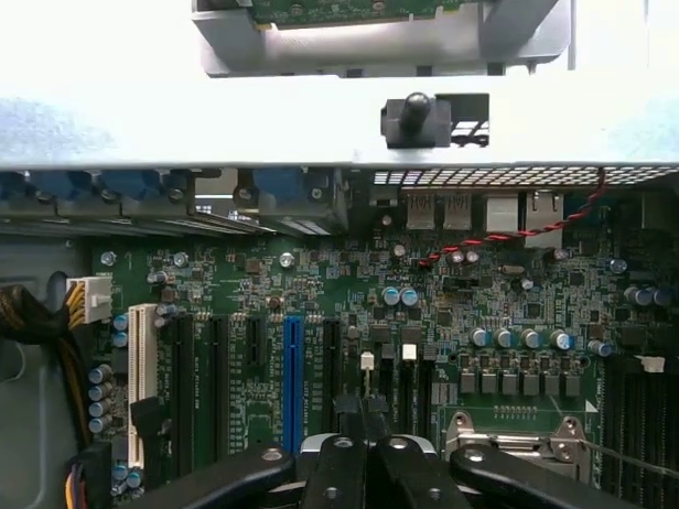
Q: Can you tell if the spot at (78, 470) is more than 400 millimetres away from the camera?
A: no
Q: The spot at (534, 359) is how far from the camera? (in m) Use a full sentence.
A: The estimated depth of the spot at (534, 359) from the camera is 0.224 metres.
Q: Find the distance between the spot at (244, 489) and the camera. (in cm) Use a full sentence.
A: The distance from the camera to the spot at (244, 489) is 8.2 centimetres.
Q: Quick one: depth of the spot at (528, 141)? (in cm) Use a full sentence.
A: The z-distance from the camera to the spot at (528, 141) is 7.9 centimetres.
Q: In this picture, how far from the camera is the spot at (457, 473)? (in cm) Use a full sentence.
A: In this image, the depth of the spot at (457, 473) is roughly 9.1 centimetres.
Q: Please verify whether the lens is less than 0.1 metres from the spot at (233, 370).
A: no
